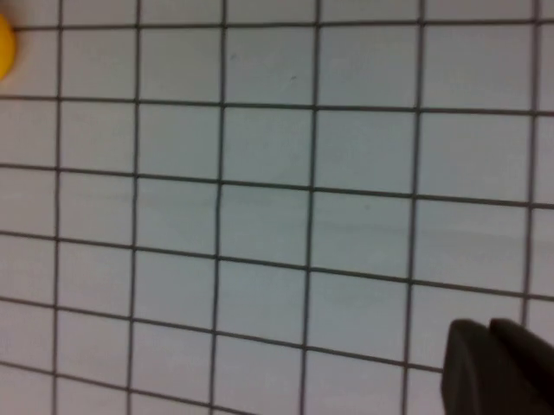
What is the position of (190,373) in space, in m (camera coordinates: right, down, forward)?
(-0.041, 0.082, 0.269)

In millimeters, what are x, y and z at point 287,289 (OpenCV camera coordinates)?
(8, 37, 251)

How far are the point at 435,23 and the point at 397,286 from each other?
11.7 centimetres

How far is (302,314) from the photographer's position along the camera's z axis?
0.252 m

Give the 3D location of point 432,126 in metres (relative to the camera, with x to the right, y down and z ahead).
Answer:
(0.069, -0.037, 0.225)

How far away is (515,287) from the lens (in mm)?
227

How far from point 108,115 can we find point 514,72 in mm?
187

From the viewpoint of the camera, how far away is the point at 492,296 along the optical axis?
0.231m

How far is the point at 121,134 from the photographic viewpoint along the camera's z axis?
10.27 inches

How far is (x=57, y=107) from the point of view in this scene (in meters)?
0.271

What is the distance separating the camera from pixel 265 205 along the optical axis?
24.4 cm

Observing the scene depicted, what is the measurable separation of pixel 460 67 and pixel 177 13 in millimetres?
133

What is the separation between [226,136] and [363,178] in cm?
6.8

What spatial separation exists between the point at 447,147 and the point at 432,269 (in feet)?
0.175

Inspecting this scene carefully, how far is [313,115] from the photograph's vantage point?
23.8 centimetres

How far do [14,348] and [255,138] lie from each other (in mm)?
185

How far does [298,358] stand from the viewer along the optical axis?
0.256m

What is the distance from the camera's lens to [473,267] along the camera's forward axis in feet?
0.745
